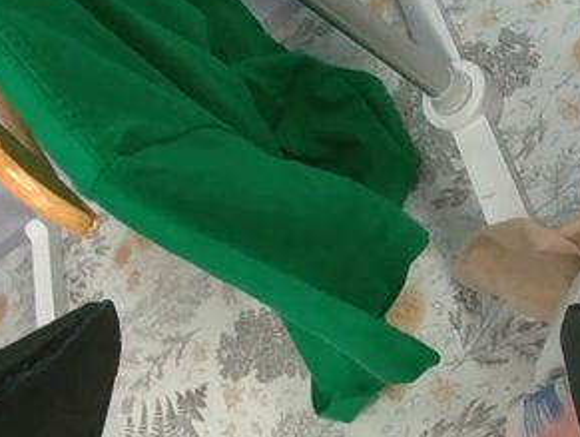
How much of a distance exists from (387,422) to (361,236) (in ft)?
0.704

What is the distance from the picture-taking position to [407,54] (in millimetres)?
537

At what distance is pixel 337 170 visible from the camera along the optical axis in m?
0.656

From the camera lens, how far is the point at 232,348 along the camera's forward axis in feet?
2.268

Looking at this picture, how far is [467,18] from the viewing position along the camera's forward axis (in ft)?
2.073

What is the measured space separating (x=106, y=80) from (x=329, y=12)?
8.04 inches

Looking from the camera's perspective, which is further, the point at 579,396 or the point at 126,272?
the point at 126,272

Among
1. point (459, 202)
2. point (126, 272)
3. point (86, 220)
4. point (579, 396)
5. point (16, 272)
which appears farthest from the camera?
point (16, 272)

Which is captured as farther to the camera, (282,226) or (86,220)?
(282,226)

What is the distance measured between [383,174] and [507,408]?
20.5 cm

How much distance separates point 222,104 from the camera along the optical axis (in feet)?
1.610

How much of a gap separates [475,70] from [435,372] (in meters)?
0.225

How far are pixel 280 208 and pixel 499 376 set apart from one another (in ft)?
0.814

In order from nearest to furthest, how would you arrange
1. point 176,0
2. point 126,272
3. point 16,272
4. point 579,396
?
point 579,396 → point 176,0 → point 126,272 → point 16,272

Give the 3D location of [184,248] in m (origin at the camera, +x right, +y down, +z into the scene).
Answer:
(-0.041, 0.012, 0.308)

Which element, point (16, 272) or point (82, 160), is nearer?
point (82, 160)

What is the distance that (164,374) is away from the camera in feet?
2.421

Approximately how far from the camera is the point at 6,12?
0.302m

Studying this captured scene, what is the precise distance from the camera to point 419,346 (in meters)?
0.346

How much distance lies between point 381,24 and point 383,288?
0.625 feet

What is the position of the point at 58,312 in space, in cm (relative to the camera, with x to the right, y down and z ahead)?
(-24.5, 10.0, 85.0)

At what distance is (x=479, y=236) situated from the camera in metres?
0.396

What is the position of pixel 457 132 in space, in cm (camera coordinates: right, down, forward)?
(12.7, -6.5, 58.2)
